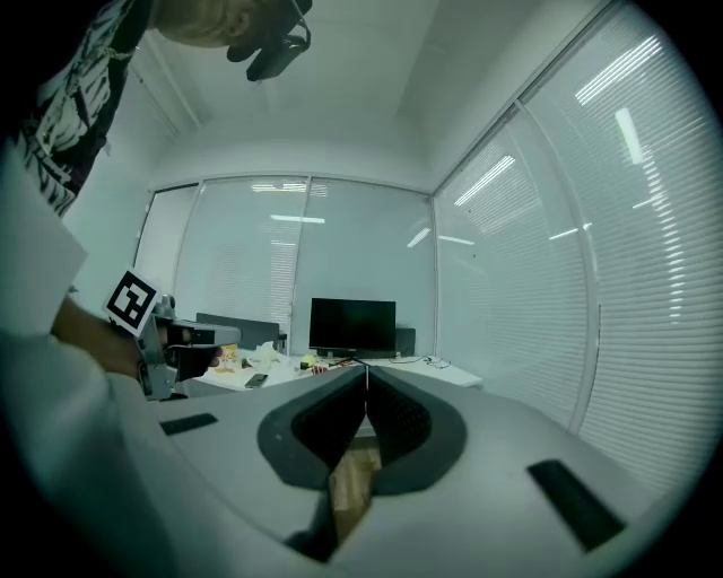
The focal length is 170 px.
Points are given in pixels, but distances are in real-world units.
The estimated distance from pixel (375, 288) to pixel (231, 196) is 6 ft.
The estimated distance from pixel (244, 180) to pixel (323, 309) is 5 ft.
The estimated distance from pixel (305, 173) to pixel (236, 273) is 4 ft.
Of pixel (375, 288) and pixel (323, 309), the one farther from the camera is pixel (375, 288).
Pixel (236, 273) appears at a camera distance of 4 ft.
From the viewpoint of this photo, pixel (244, 180) is 5 ft away.
